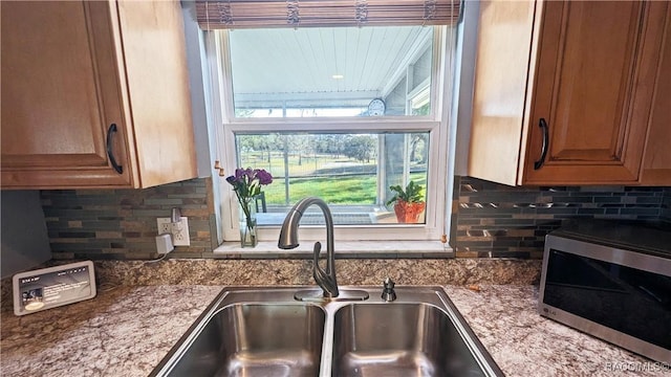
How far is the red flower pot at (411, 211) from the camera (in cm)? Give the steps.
Endpoints: (393, 206), (425, 206)
Real size ≈ 14.8 cm
Size in pixels = 425 − 393 = 32 px
Focal length ≈ 270 px
Distance = focal length × real size / size in pixels = 270 × 14.8 / 32 = 124.9 cm
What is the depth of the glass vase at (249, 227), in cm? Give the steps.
Endpoints: (250, 201), (253, 247)
Real size ≈ 20.2 cm
Size in pixels = √((253 − 250)² + (247 − 201)²) = 46 px
Distance = focal length × real size / size in pixels = 270 × 20.2 / 46 = 118.6 cm
